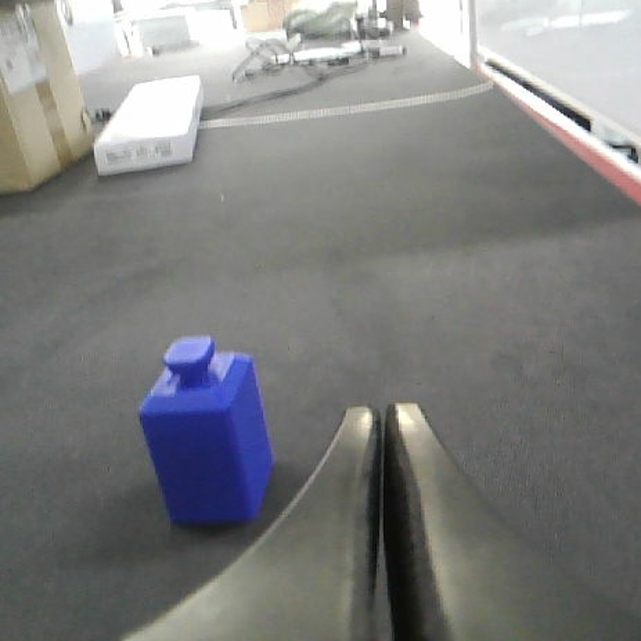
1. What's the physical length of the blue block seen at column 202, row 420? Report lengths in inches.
About 3.7 in
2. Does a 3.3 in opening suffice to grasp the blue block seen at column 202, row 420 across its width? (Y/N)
Y
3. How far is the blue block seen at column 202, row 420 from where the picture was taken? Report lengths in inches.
About 12.7 in
